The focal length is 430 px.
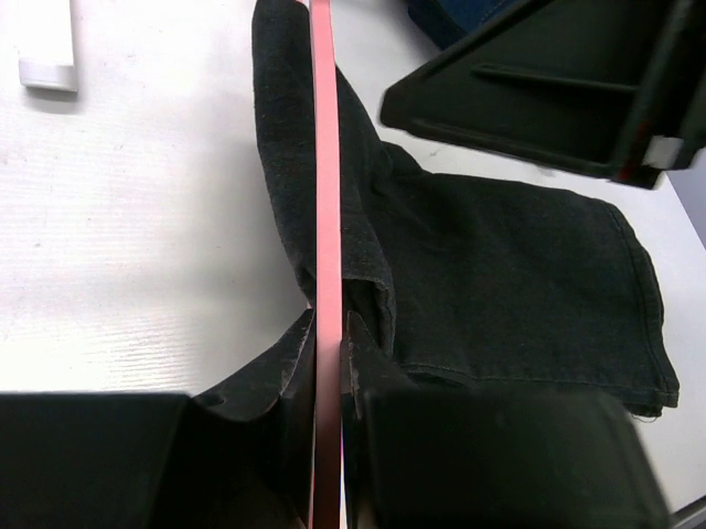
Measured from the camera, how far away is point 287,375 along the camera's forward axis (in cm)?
8.9

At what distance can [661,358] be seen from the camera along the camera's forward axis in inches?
15.26

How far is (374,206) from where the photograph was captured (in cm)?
34.1

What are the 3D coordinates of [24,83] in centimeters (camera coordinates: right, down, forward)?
(-20.0, -11.7, 26.4)

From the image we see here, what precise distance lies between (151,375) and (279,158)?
14.5 centimetres

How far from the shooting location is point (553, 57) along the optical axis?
0.128 metres

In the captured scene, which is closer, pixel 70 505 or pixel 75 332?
pixel 70 505

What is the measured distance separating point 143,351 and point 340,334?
7.02 inches

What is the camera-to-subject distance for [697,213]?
67.5cm

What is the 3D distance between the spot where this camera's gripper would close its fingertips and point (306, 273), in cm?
3.5

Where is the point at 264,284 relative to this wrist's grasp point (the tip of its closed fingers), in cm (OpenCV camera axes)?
(-5.2, -0.8, 14.6)

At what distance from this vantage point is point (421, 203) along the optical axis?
0.366m

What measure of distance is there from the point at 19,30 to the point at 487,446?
14.31 inches

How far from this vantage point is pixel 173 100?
1.053ft

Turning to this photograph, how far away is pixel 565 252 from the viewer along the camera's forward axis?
0.389m

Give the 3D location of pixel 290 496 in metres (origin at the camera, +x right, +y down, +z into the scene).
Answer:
(-0.011, 0.044, 0.084)

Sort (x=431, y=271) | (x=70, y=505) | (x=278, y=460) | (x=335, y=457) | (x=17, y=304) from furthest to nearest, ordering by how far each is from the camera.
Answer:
1. (x=431, y=271)
2. (x=17, y=304)
3. (x=335, y=457)
4. (x=278, y=460)
5. (x=70, y=505)

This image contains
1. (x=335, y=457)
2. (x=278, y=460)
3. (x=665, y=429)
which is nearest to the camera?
(x=278, y=460)

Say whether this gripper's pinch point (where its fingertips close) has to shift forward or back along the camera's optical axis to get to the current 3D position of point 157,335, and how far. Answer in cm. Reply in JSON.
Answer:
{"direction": "forward", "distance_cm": 10.4}

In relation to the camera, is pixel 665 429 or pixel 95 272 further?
pixel 665 429

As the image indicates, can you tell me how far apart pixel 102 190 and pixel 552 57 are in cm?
26.1

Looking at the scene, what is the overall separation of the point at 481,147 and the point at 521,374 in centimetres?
23.8

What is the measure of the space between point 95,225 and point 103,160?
0.159 feet

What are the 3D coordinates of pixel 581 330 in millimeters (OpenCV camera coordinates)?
(202, 51, 370)

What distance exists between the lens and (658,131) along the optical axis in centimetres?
12.2

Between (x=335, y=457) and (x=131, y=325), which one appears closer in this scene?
(x=335, y=457)

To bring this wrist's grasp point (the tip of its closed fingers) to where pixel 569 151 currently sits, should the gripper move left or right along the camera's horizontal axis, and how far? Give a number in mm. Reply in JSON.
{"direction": "right", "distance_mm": 72}
